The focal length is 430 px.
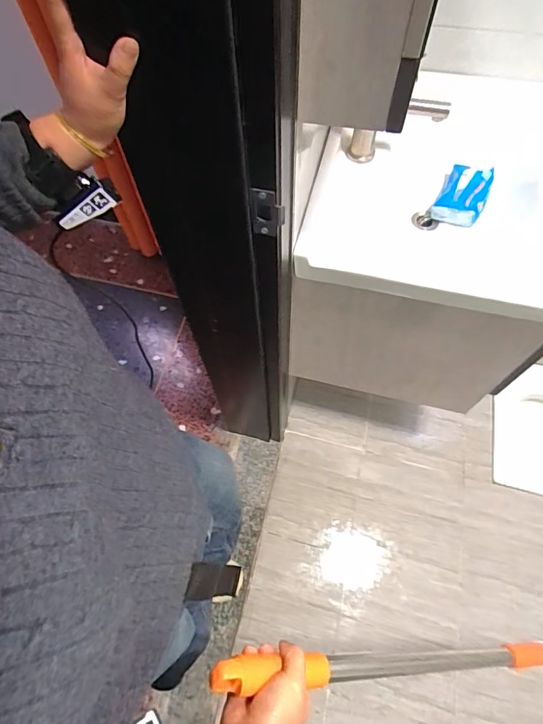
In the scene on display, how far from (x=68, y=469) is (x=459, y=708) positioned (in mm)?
1241

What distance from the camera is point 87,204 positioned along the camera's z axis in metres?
0.427

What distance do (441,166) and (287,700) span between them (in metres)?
0.978

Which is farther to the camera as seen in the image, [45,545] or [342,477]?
[342,477]

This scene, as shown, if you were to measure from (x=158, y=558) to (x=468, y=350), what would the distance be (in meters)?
0.713

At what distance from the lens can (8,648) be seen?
0.164 meters

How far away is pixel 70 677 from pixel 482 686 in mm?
1238

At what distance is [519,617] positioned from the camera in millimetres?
1116

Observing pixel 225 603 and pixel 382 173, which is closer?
pixel 382 173

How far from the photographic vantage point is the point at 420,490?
4.108 feet

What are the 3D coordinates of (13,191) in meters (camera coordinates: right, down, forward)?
(-0.235, -0.156, 0.374)

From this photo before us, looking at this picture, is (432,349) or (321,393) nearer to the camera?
(432,349)

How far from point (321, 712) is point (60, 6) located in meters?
1.340

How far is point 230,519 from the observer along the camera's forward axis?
81.2 centimetres

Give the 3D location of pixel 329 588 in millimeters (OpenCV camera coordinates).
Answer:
(147, 571, 1156)

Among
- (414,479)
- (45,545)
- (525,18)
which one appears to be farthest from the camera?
(414,479)

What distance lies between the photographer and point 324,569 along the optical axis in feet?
3.868

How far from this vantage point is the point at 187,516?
34.6 centimetres

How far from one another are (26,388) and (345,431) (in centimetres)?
118.4

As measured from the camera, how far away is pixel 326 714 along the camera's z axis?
1058mm

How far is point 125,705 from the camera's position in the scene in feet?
0.968

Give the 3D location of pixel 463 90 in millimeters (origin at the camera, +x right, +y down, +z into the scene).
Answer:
(415, -591, 900)

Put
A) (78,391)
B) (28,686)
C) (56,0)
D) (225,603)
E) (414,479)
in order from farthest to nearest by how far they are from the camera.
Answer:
1. (414,479)
2. (225,603)
3. (56,0)
4. (78,391)
5. (28,686)
